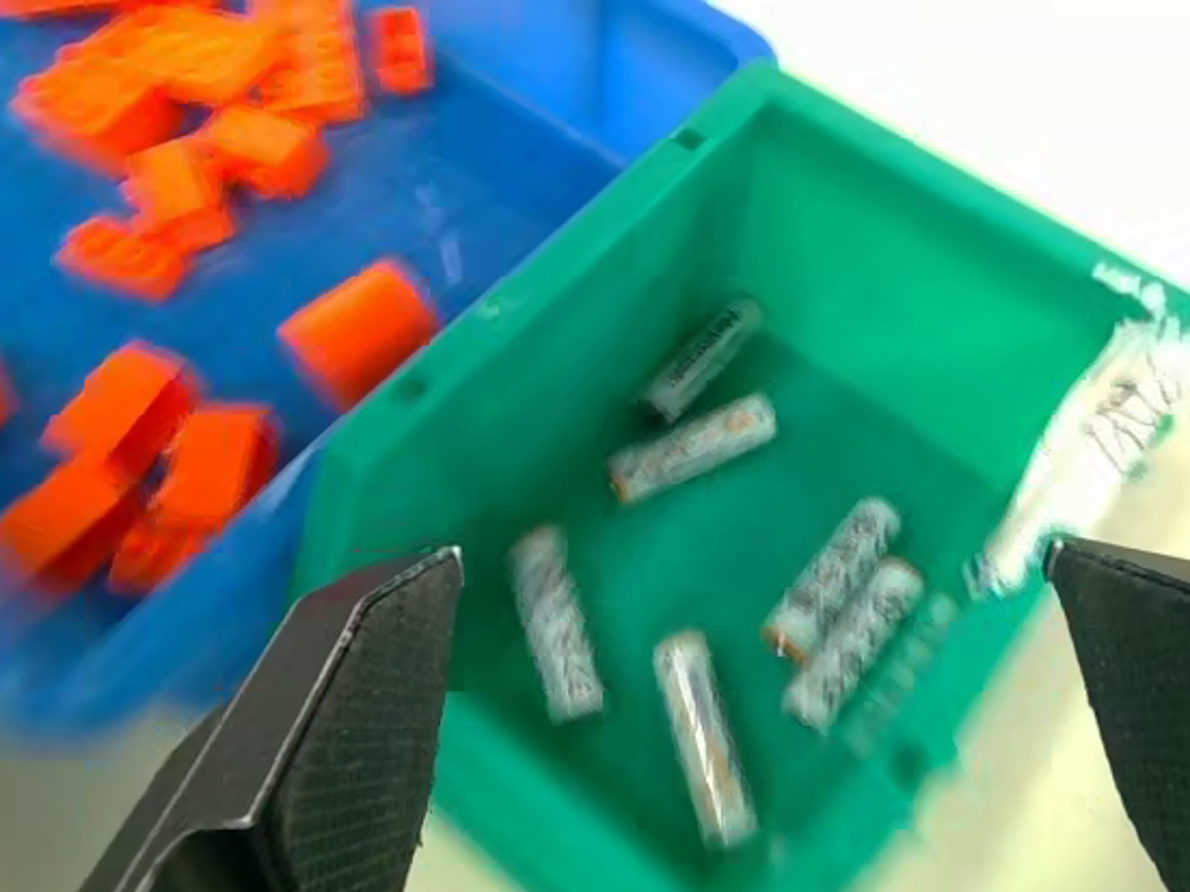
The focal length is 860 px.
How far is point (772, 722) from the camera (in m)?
0.212
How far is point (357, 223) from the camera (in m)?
0.266
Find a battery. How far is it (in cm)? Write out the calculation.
Pixel: (683, 657)
Edges: (675, 633), (733, 845)
Apparent span = sqrt((733 - 675)**2 + (845 - 633)**2) = 220 px
Actual span ~ 5.2 cm
Distance = focal length * actual span / apparent span = 860 * 5.2 / 220 = 20.3 cm
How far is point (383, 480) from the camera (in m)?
0.161
